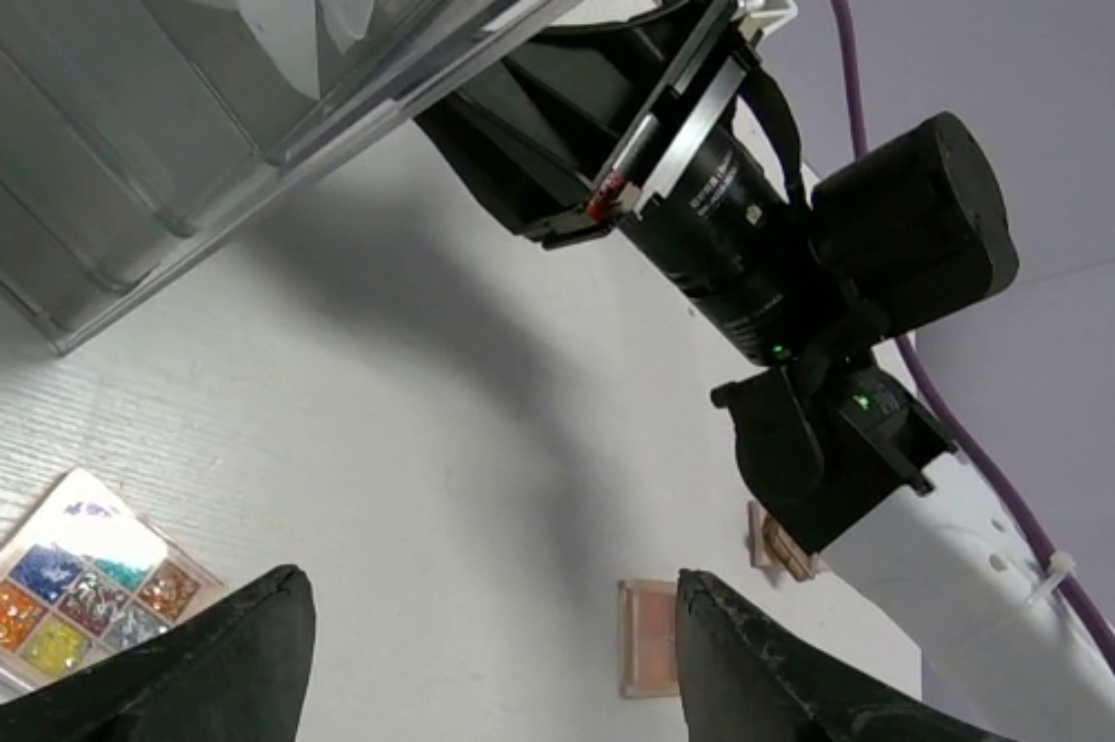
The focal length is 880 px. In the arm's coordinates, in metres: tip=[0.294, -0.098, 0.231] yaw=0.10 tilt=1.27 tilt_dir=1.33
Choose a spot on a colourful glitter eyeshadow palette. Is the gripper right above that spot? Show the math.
Colourful glitter eyeshadow palette: pixel (87, 583)
Spot straight below the gripper: (50, 642)
Offset right in the image ≈ 0.010 m
Offset up in the image ≈ 0.021 m
Image right, in the arm's axes = (cos(yaw), sin(yaw)) = (cos(0.10), sin(0.10)) = (0.995, 0.100)
Image up, in the arm's axes = (-sin(yaw), cos(yaw)) = (-0.100, 0.995)
Move = offset right × image right + offset up × image up = 0.010 × (0.995, 0.100) + 0.021 × (-0.100, 0.995) = (0.008, 0.022) m
New position = tip + move = (0.294, -0.098) + (0.008, 0.022) = (0.302, -0.076) m
Length of the move = √(0.008² + 0.022²) = 0.023 m
Lined up (within 0.02 m)? 0.023 ≥ 0.02, so no
